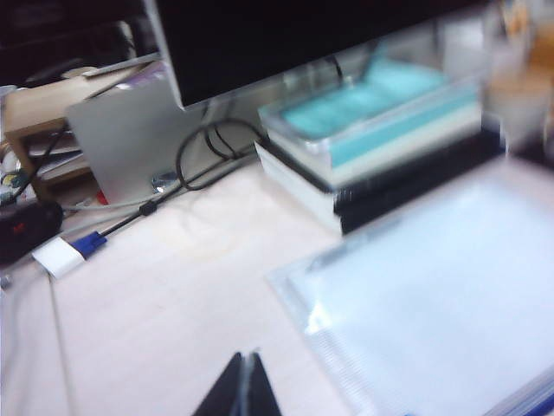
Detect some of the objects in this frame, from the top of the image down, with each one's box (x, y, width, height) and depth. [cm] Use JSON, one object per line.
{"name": "black monitor", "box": [152, 0, 327, 107], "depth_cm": 38.7}
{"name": "teal box", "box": [260, 57, 220, 113], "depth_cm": 49.1}
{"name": "silver metal panel", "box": [67, 79, 213, 124], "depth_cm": 55.0}
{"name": "black cable", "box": [0, 121, 68, 85], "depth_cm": 55.6}
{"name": "clear plastic folder", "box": [270, 179, 284, 237], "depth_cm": 37.5}
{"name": "black plastic device", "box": [0, 202, 63, 62], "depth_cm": 51.1}

